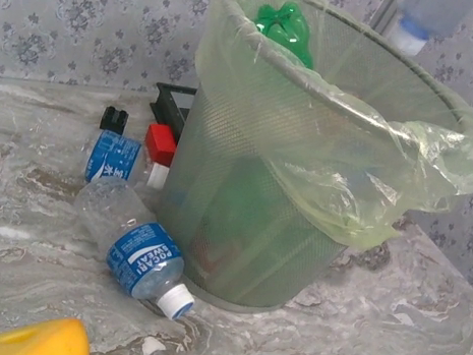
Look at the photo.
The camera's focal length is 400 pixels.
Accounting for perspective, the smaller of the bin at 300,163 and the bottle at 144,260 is the bottle.
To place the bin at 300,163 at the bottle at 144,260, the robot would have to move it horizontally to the left in the image.
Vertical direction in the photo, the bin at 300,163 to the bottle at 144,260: down.
